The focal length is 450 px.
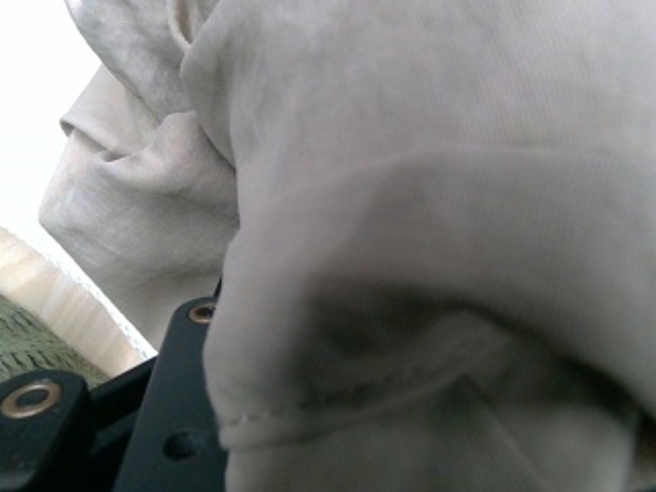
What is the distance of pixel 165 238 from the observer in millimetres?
138

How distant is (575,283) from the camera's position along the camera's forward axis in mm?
51

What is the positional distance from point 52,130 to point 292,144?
237 mm

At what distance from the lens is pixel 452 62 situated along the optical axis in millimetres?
61

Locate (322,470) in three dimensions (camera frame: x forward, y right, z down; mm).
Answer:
(54, -1, 27)

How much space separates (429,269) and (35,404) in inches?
2.33

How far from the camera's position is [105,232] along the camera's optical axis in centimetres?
13.7

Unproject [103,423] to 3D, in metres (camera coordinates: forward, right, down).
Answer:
(0.074, -0.038, 0.030)

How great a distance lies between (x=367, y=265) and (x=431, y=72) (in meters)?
0.029

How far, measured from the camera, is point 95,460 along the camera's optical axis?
67 mm

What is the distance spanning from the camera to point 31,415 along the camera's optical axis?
0.202 ft

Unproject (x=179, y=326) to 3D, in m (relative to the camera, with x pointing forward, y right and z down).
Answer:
(0.082, -0.027, 0.015)

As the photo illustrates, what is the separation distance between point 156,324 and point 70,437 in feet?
0.341

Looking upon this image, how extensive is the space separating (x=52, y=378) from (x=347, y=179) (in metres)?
0.055

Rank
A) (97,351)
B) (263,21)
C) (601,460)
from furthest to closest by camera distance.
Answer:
(97,351)
(263,21)
(601,460)

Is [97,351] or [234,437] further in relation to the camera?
[97,351]

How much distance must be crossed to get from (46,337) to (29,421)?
18.7cm

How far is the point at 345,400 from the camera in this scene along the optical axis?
0.055m

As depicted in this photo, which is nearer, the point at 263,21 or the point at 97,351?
the point at 263,21

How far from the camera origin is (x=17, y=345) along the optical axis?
0.605ft

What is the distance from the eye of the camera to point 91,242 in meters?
0.140

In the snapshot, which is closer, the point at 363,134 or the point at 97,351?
the point at 363,134

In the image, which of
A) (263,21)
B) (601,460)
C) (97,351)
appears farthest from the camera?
(97,351)
